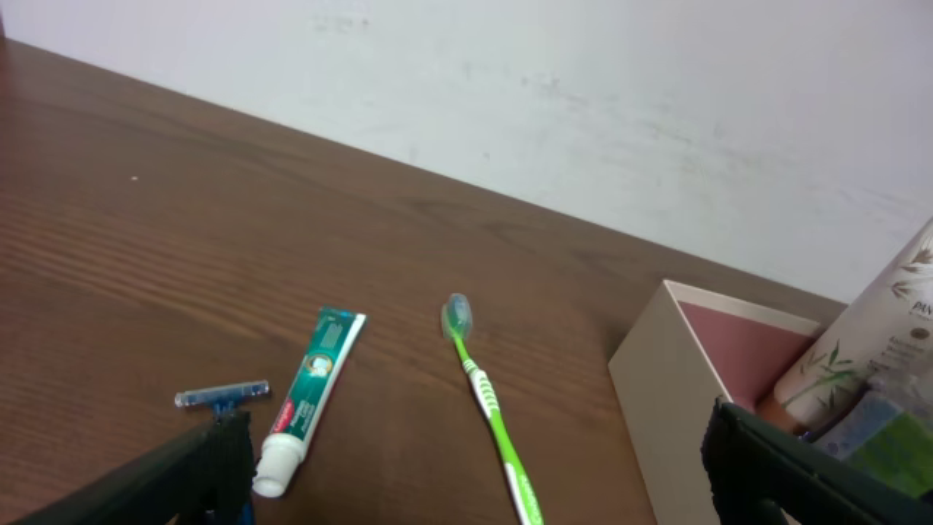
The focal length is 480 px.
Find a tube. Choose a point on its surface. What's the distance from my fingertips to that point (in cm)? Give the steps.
Where the fingertips would meet: pixel (465, 431), depth ~ 9.5 cm
Tube: pixel (338, 327), depth ~ 32.9 cm
Ahead = object depth - fingertip depth = 32.9 - 9.5 = 23.4 cm
Right of the fingertips ~ -9.0 cm
Down from the fingertips ~ 1.1 cm
Straight-line distance = sqrt(ahead**2 + right**2 + down**2) = sqrt(23.4**2 + (-9.0)**2 + 1.1**2) = 25.1 cm
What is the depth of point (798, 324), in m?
0.37
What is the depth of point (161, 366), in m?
0.27
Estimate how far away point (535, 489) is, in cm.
27.8
